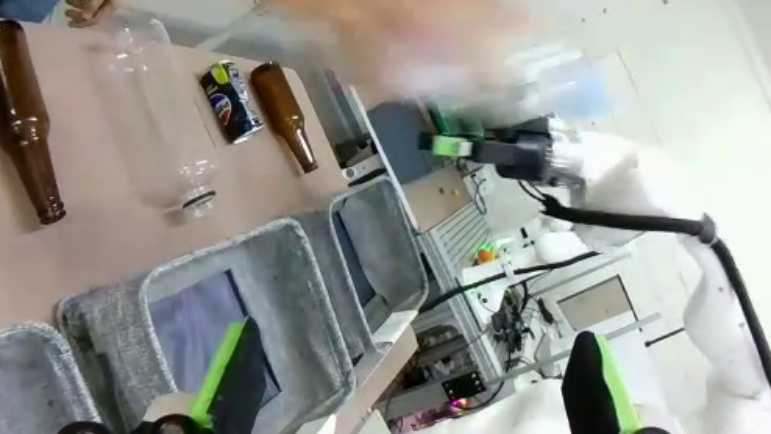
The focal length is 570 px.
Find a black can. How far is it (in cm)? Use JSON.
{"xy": [225, 85], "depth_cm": 76.9}
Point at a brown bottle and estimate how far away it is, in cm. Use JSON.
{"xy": [16, 106], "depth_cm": 41.8}
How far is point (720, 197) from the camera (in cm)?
253.2
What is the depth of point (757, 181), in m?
2.430
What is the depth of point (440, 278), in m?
1.898
